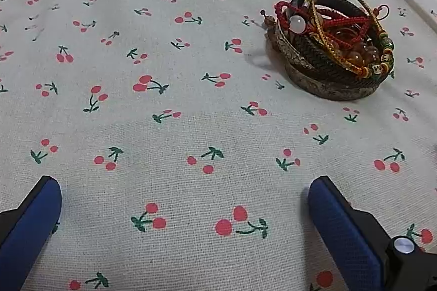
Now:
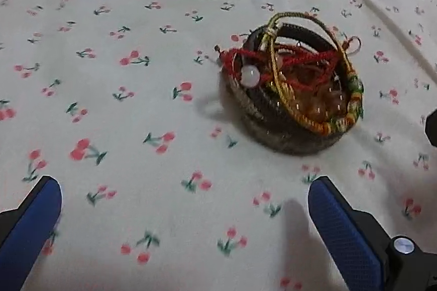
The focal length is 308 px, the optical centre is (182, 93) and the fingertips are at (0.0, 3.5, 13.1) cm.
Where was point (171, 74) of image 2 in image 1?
[223, 32]
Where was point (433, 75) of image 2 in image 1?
out of view
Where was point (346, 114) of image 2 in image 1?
[380, 62]
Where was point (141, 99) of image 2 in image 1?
[196, 49]
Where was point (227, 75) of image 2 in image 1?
[273, 34]
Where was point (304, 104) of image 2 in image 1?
[343, 53]
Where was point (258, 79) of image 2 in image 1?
[304, 28]
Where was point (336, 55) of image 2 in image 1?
[368, 20]
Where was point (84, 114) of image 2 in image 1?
[145, 57]
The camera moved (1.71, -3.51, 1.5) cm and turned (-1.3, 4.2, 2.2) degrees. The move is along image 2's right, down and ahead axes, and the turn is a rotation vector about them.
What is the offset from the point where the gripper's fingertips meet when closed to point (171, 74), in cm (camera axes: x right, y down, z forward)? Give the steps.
Match in image 1: (223, 32)
Lens distortion: small
With the camera's turn undone = (223, 32) rotated by (1.3, -4.2, -2.2) degrees = (198, 24)
Disparity in y = 24 − 74 = -50 px
Pixels from centre = 24 − 93 = -69 px
Depth = (focal length × move down − pixels from centre × move ahead) / disparity = (308 × (-3.51) − (-69) × 1.5) / (-50) = (-1081.08 − (-103.5)) / (-50) = -977.58 / (-50) = 19.6 cm
Right of the camera = (x − centre x) × depth / focal length = (171 − 182) × 19.6 / 308 = -0.7 cm
Down from the camera = (y − centre y) × depth / focal length = (74 − 93) × 19.6 / 308 = -1.2 cm
From the fingertips = (right, down, depth) − fingertips = (-0.7, -1.2, 19.6) − (0.0, 3.5, 13.1) = (-0.7, -4.7, 6.5) cm
Between the fingers? no
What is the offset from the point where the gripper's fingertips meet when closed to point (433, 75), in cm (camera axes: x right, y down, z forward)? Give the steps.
Match in image 1: out of view, so can't triangulate
Depth ≈ 17.5 cm
Right of the camera ≈ 19.0 cm
Down from the camera ≈ -1.4 cm
From the fingertips = (right, down, depth) − fingertips = (19.0, -1.4, 17.5) − (0.0, 3.5, 13.1) = (19.0, -4.9, 4.4) cm
Between the fingers? no
